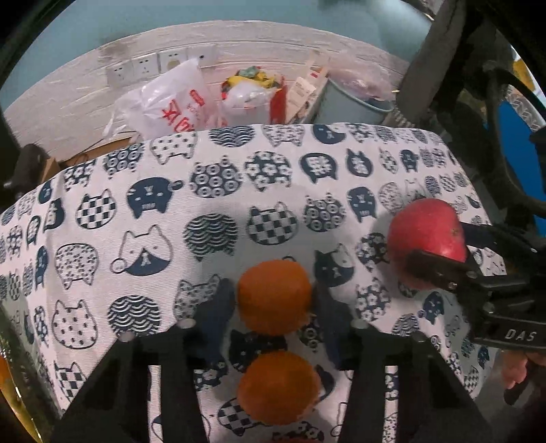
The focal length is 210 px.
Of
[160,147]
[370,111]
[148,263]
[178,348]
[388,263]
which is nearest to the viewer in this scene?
[178,348]

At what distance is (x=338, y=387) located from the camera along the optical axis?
0.12 m

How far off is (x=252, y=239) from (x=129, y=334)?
0.358 feet

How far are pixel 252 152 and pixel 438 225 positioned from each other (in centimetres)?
15.6

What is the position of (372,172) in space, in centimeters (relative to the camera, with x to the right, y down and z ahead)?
(10.9, -6.3, 20.4)

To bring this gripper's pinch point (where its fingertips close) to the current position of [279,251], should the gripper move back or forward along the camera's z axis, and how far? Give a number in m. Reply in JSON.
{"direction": "forward", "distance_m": 0.028}

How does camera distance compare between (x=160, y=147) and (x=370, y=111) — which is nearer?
(x=160, y=147)

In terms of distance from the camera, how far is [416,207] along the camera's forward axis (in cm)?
12.6

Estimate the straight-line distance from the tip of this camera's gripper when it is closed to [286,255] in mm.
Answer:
35

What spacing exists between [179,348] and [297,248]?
0.389 feet

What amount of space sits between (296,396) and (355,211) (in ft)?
0.53

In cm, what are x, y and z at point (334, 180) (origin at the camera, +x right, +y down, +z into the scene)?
(6.0, -4.7, 18.9)

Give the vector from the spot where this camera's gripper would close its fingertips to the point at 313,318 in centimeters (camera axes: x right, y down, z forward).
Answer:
(3.1, 3.1, 1.3)

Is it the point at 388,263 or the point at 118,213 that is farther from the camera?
the point at 388,263

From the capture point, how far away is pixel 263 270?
11.6cm

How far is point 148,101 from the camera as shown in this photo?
1.254 ft

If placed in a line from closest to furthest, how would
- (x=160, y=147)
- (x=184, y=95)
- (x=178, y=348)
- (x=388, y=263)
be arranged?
(x=178, y=348) → (x=160, y=147) → (x=388, y=263) → (x=184, y=95)

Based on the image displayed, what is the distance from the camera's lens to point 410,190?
220 mm

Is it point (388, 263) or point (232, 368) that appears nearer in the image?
point (232, 368)

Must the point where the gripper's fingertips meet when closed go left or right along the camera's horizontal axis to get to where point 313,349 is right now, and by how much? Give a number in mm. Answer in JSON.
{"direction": "right", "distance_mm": 31}

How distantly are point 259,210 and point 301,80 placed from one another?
2.019 feet

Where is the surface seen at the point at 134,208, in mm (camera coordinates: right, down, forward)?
(-106, -17, 136)

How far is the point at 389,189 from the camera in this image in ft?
0.68

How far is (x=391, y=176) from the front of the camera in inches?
8.35

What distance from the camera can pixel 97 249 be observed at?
0.379ft

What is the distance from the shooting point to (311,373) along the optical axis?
97 millimetres

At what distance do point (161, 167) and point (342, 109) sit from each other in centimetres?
58.6
